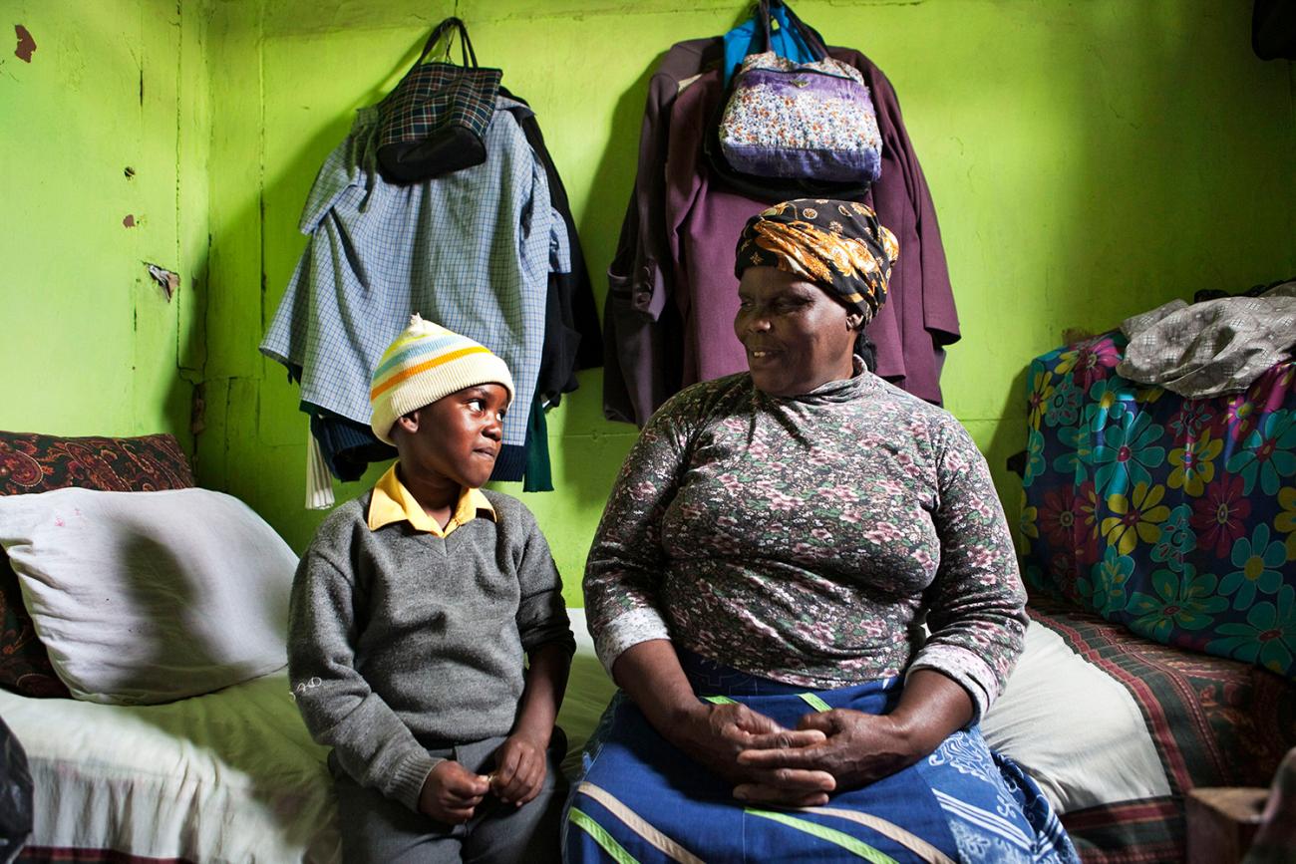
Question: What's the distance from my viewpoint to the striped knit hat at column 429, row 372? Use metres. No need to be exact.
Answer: 1.4 metres

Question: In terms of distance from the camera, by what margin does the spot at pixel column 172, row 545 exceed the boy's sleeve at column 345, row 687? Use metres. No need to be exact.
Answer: 0.4 metres

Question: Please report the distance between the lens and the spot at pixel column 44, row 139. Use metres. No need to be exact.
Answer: 2.0 metres

